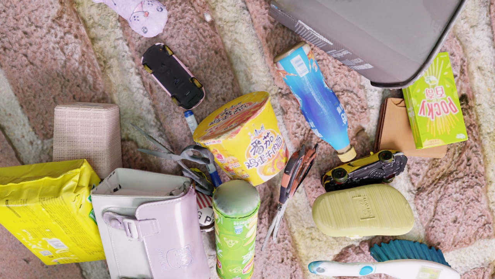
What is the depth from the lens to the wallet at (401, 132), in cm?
64.3
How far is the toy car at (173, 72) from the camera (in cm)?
58.8
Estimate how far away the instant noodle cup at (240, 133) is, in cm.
57.7
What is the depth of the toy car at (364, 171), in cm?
64.3
